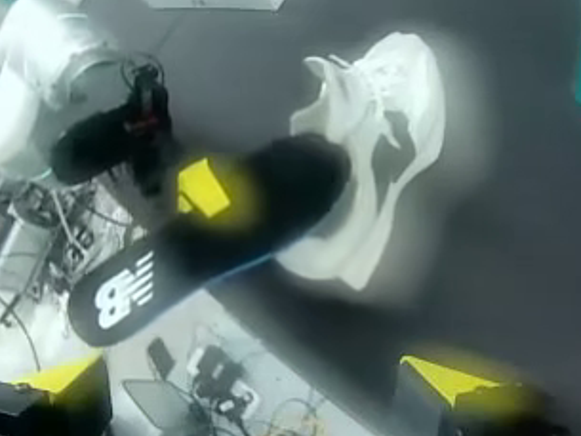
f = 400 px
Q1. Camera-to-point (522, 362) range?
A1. 0.30m

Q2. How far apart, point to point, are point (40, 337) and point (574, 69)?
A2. 2.37m

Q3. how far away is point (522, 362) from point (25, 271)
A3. 2.17m

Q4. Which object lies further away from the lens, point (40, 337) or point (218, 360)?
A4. Point (40, 337)

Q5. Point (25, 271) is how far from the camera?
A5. 1.77m

